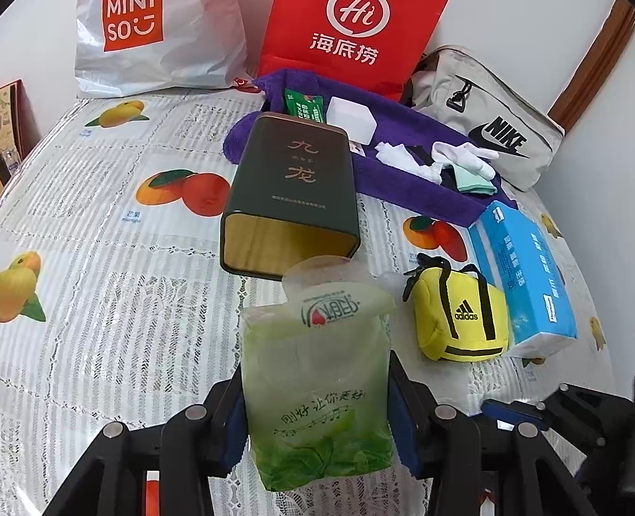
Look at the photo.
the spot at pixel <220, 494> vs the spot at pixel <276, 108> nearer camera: The spot at pixel <220, 494>
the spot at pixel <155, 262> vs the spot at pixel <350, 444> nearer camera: The spot at pixel <350, 444>
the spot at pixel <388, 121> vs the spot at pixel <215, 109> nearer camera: The spot at pixel <215, 109>
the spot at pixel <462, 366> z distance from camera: 201 millimetres
